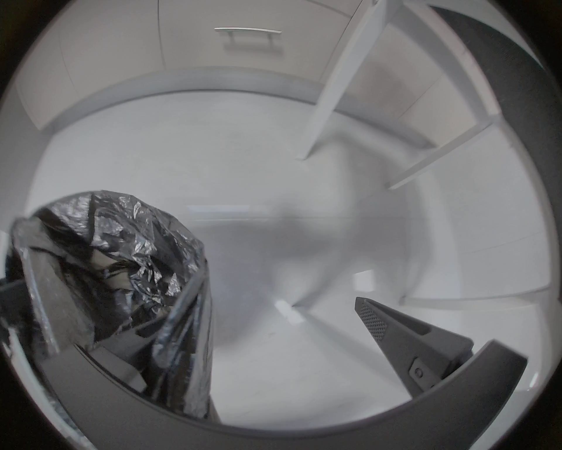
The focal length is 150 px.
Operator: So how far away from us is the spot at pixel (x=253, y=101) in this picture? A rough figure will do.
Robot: 41 cm from the camera.
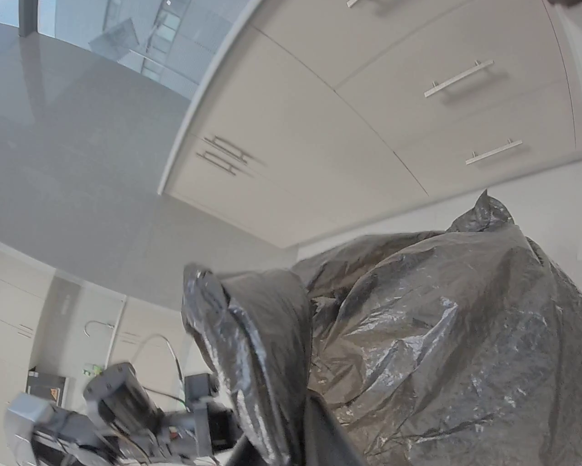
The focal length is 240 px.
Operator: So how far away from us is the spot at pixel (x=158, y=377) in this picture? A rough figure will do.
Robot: 183 cm from the camera.
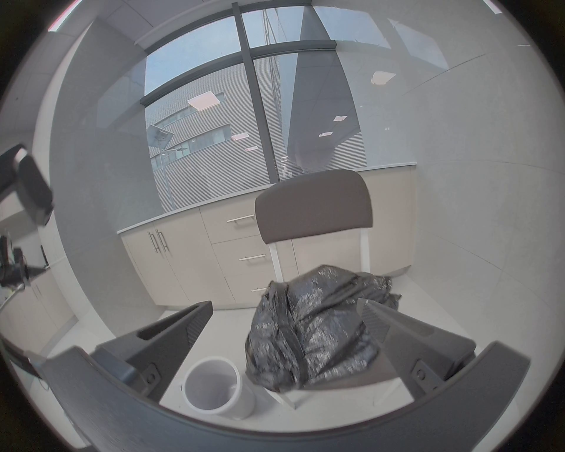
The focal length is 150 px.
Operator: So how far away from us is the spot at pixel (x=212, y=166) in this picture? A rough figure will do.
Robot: 119 cm from the camera.
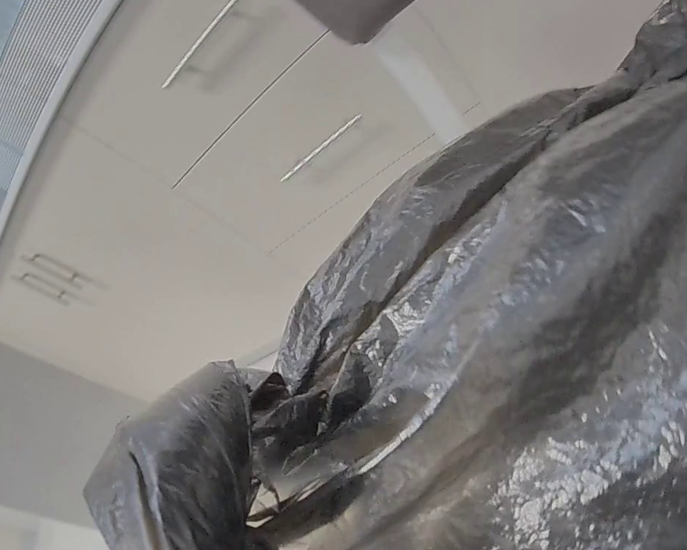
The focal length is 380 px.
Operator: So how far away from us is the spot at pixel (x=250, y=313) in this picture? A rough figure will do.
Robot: 87 cm from the camera.
